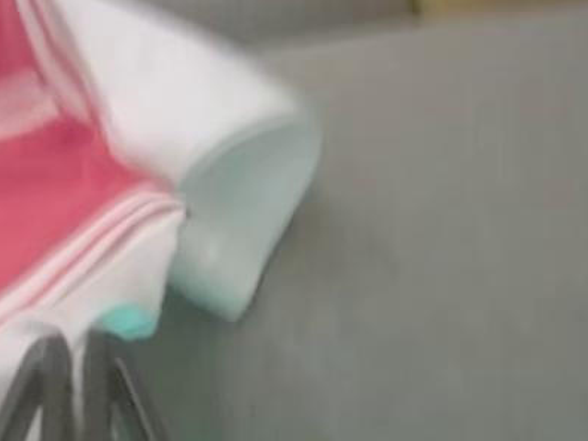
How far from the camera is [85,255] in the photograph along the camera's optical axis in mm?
174

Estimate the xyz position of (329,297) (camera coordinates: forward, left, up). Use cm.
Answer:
(22.1, -0.9, -2.2)

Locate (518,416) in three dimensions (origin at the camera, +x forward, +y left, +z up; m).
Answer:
(0.191, -0.051, -0.047)

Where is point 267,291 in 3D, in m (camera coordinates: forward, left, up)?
(0.224, 0.008, -0.021)

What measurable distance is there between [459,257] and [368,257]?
0.024 meters

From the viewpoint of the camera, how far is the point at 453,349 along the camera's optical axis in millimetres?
206

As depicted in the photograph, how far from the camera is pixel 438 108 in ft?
0.985

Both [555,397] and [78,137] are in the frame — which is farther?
[78,137]

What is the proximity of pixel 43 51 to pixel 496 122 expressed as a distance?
159 millimetres

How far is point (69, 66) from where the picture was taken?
244 mm

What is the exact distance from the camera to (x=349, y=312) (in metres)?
0.216

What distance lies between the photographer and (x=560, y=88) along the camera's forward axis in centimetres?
30.7

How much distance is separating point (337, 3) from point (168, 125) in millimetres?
352

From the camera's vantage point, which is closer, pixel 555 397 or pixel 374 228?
pixel 555 397

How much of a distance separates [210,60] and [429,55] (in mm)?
129

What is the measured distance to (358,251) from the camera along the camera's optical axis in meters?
0.236

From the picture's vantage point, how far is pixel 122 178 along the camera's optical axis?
20.8 centimetres

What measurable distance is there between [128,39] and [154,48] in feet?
0.036

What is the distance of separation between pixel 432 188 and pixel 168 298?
0.093 metres

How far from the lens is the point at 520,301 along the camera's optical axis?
219mm
